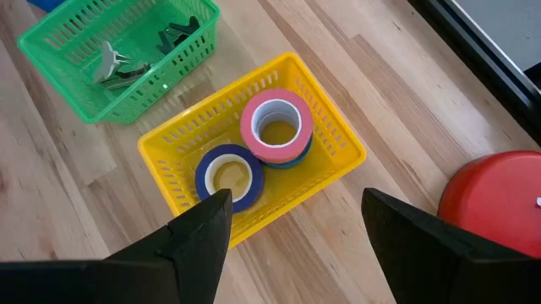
L/R offset from the jaws to the yellow bin @ (347, 143):
Right by 49 mm.
the yellow bin @ (347, 143) along-axis offset from the gripper tips:
119 mm.
the pink tape roll @ (276, 127) offset from the jaw tips along pointing direction:
169 mm.
